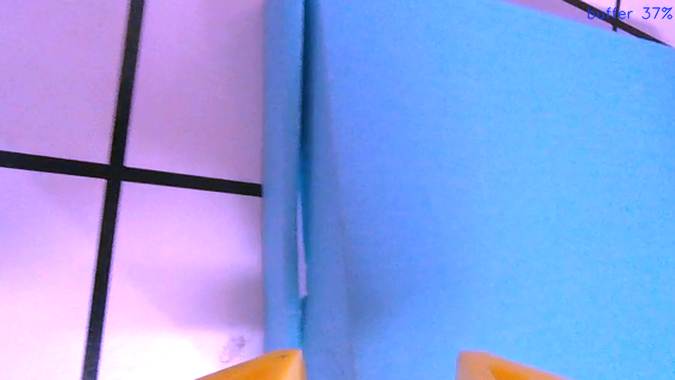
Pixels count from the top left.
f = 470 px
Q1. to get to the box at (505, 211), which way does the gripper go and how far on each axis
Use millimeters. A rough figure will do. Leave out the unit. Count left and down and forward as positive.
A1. -38, -8, 55

